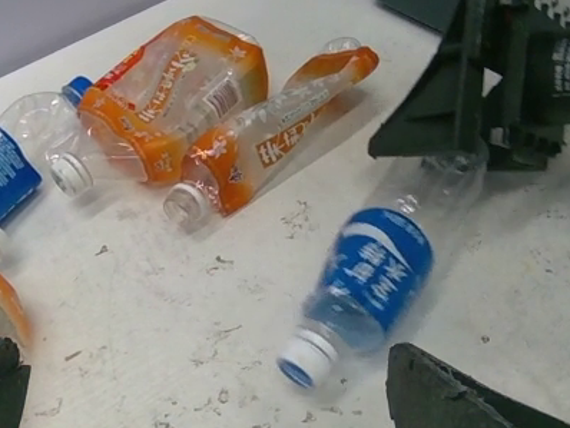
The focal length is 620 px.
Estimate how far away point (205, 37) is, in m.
0.511
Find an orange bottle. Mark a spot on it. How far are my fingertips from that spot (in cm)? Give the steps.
Where the fingertips would meet: at (201, 353), depth ≈ 14.9 cm
Orange bottle: at (237, 156), depth ≈ 46.0 cm
Forward = object depth - fingertip depth = 46.0 - 14.9 = 31.1 cm
Right of the fingertips ≈ 1.6 cm
Down from the fingertips ≈ -11.0 cm
Distance = sqrt(forward^2 + right^2 + down^2) = sqrt(31.1^2 + 1.6^2 + (-11.0)^2) = 33.0 cm
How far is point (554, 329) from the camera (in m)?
0.388
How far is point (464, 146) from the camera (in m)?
0.360
